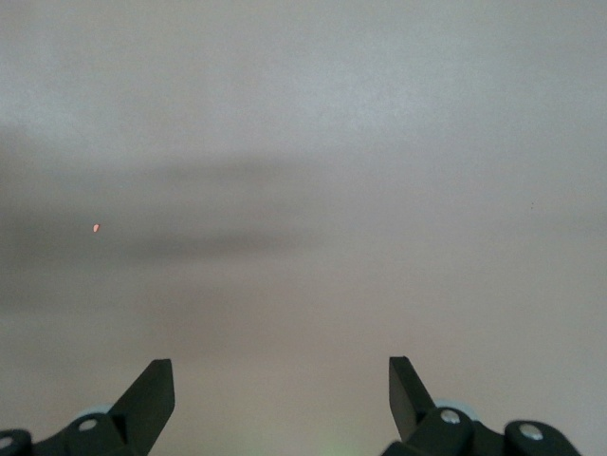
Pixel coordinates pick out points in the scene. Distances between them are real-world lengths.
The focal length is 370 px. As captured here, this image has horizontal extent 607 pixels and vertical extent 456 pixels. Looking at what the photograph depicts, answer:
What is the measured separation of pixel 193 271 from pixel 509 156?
50.0 cm

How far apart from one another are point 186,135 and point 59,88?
7.08 inches

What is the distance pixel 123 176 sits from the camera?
1.730 ft

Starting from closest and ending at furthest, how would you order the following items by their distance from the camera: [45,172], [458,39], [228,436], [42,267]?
1. [458,39]
2. [45,172]
3. [42,267]
4. [228,436]

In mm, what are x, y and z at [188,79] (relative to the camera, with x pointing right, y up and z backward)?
(-159, 203, -494)

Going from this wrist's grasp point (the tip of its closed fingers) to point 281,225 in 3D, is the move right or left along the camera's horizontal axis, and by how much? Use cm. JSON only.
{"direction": "left", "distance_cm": 2.6}

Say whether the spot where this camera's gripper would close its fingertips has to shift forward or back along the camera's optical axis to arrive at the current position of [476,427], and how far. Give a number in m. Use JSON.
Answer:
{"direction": "back", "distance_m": 0.060}

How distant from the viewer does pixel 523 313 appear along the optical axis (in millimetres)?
592

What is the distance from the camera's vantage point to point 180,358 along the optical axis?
606 mm

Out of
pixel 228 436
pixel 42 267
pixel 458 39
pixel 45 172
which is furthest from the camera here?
pixel 228 436

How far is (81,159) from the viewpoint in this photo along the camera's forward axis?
1.707 feet

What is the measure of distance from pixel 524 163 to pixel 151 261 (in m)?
0.574

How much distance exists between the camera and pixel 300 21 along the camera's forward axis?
47.7 centimetres

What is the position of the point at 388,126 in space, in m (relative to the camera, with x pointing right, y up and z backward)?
(0.115, 0.144, -0.513)

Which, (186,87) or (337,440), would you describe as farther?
(337,440)

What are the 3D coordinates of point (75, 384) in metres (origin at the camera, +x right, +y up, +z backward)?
(-0.392, -0.263, -0.617)

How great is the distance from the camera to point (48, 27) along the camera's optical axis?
47.6 centimetres

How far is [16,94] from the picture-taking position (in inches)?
19.56

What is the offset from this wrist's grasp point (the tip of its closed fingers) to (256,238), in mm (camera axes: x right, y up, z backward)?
(-64, 46, -390)

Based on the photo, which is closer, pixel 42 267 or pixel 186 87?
pixel 186 87

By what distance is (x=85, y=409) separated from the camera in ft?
2.067

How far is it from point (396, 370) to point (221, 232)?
1.459 ft

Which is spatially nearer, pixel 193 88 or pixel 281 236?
pixel 193 88

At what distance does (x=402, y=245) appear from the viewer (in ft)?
1.835

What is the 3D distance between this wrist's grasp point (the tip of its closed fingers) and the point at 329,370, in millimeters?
488

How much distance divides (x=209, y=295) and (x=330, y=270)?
195 mm

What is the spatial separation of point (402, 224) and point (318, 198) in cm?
13.3
